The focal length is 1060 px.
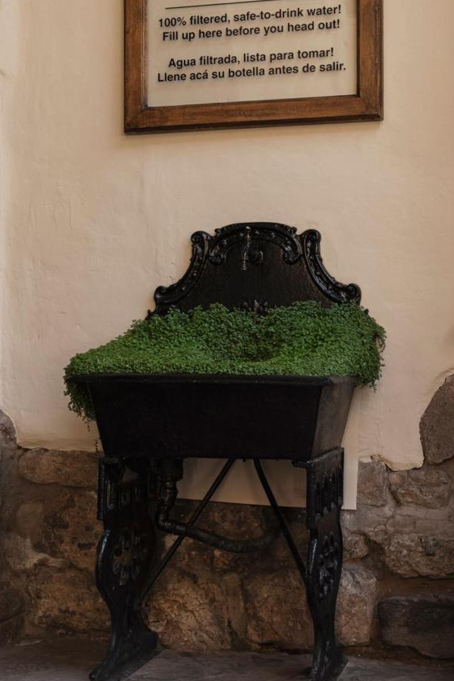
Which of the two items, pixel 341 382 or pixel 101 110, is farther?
pixel 101 110

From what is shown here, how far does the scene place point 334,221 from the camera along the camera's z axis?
3.12 m

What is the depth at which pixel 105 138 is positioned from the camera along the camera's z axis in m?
3.35

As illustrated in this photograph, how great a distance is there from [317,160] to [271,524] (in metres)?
1.09

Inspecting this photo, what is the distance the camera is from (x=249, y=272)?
124 inches

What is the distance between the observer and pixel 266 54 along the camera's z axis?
3172 millimetres

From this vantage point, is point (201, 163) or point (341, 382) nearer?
point (341, 382)

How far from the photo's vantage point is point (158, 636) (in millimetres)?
3204

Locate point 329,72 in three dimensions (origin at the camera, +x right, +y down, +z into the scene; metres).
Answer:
(0.30, -0.79, 3.11)

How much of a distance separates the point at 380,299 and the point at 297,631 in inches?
39.3

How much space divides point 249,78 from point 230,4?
0.78 ft

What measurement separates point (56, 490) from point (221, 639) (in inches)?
27.4

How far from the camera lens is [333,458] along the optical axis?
9.38ft

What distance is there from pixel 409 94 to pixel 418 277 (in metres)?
0.53

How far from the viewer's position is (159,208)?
3293mm

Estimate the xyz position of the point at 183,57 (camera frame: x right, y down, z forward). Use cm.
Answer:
(-13, -87, 324)

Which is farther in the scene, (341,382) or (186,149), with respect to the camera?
(186,149)

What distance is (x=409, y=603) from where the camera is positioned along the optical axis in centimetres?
299

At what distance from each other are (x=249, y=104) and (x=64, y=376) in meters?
0.99

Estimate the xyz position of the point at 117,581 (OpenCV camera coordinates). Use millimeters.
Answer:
(-300, 662, 2930)

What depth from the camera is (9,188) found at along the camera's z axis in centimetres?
343
